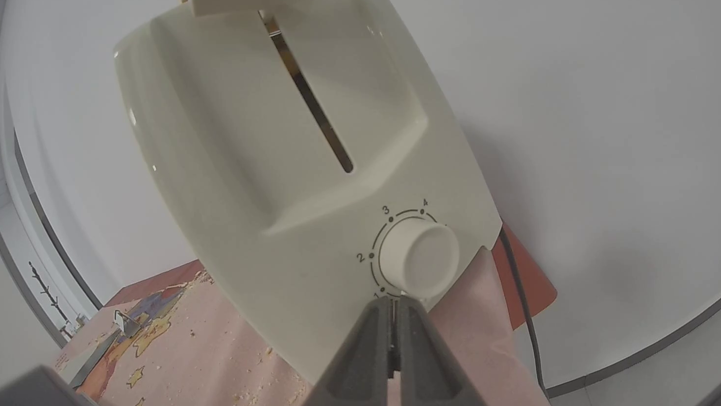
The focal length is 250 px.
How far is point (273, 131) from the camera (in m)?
0.077
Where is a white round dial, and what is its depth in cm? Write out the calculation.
Location: (415, 257)
Edge pixels: (403, 294), (433, 220)
Apparent size = sqrt((433 - 403)^2 + (294 - 220)^2) = 80 px
Real size: about 2.7 cm
Distance from the camera = focal length * real size / apparent size = 250 * 2.7 / 80 = 8.4 cm
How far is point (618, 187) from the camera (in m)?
0.267
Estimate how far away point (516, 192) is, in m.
0.287
